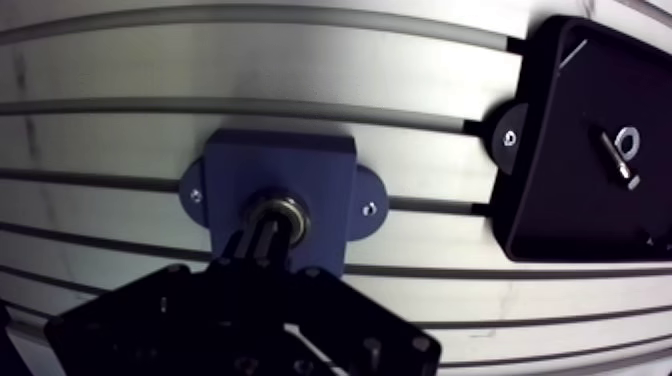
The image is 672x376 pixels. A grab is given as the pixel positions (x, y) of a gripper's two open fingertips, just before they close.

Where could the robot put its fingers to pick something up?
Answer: [[592, 170], [626, 137]]

